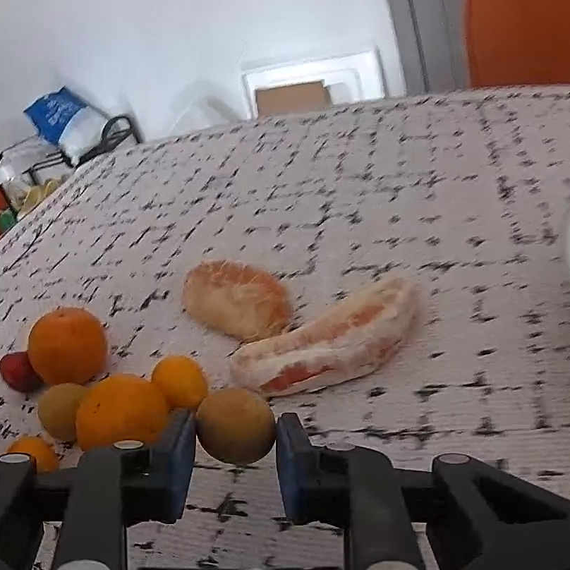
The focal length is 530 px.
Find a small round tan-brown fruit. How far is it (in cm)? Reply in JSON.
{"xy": [233, 417], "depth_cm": 12.7}
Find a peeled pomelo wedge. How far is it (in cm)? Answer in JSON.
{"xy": [359, 331], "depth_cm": 20.4}
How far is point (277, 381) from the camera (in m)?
0.207
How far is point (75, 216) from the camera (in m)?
0.454
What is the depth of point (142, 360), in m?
0.260
